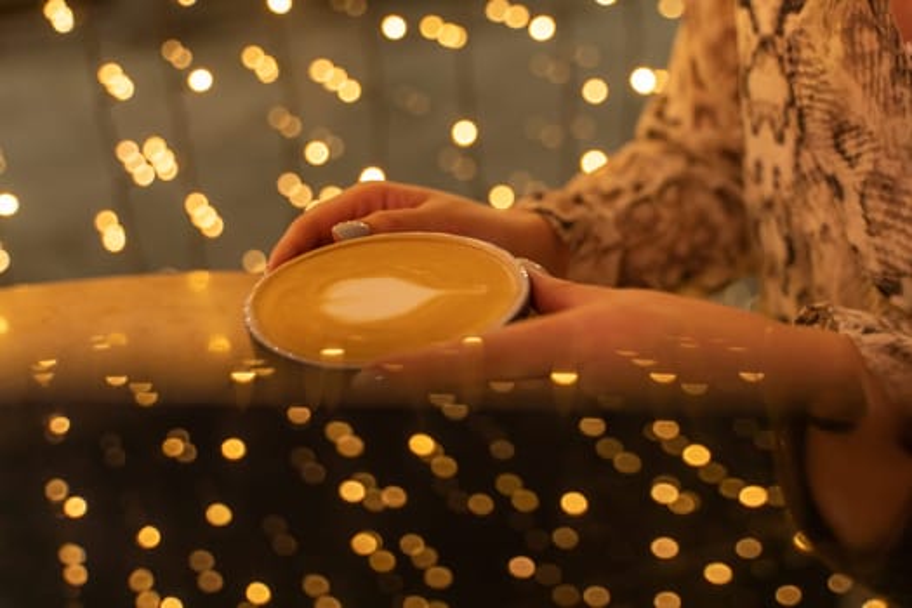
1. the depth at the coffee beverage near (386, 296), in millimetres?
606 mm.
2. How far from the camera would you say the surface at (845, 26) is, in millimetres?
686 mm.
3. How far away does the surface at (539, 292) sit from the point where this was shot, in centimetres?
60.3 cm.
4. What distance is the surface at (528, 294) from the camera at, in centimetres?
59.3 cm.
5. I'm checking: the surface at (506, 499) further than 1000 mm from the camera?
No.
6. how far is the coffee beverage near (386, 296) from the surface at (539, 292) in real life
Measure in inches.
2.0 in.
